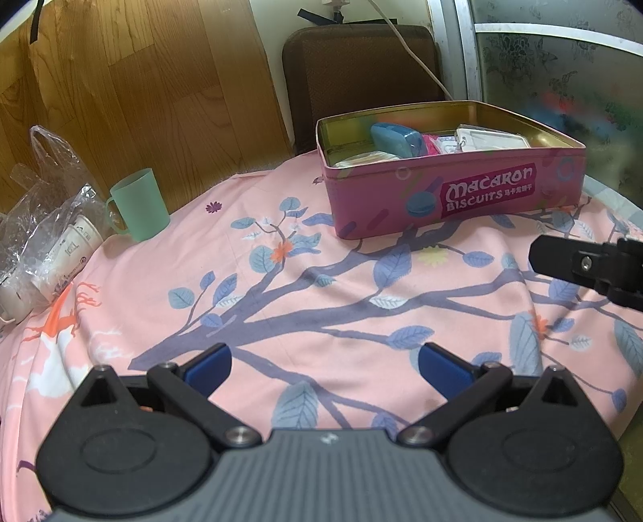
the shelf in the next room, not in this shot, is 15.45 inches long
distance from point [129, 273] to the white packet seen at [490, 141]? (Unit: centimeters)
50.7
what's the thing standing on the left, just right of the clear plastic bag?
it's a mint-green mug.
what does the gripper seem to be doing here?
reaching toward a cloth-covered surface, not holding anything yet
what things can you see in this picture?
a pink patterned cloth, a green mug, a danish cookies tin with small items in it, paper cups in a plastic bag, a brown chair back and a black gripper.
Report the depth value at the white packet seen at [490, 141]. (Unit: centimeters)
32.5
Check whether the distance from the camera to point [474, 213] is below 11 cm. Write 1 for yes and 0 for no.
0
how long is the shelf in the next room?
15.45 inches
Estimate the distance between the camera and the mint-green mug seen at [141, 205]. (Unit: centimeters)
38.8
